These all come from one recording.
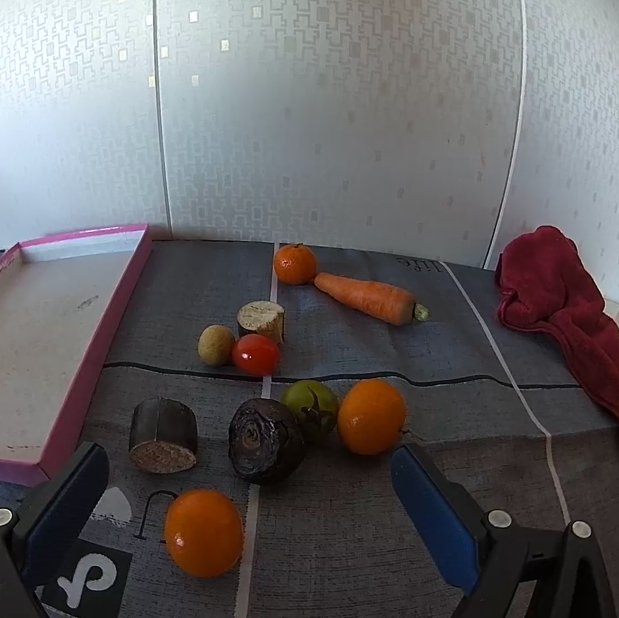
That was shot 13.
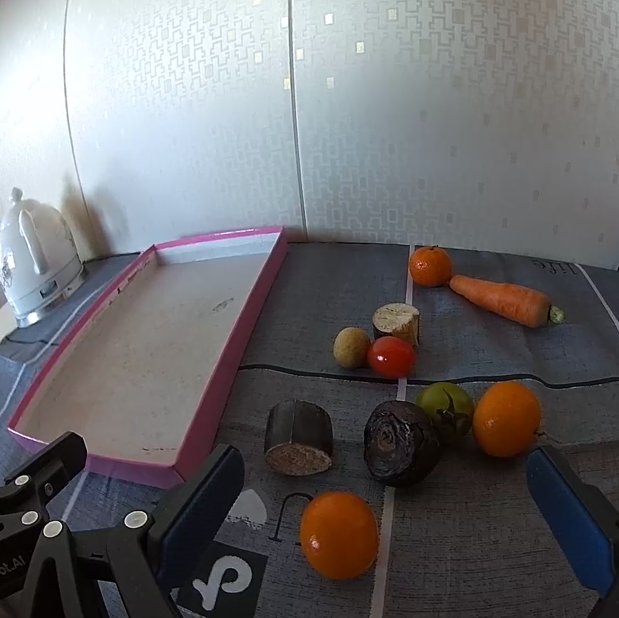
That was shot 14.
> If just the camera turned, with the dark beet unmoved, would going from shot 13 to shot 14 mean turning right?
No
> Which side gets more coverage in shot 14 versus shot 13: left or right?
Left
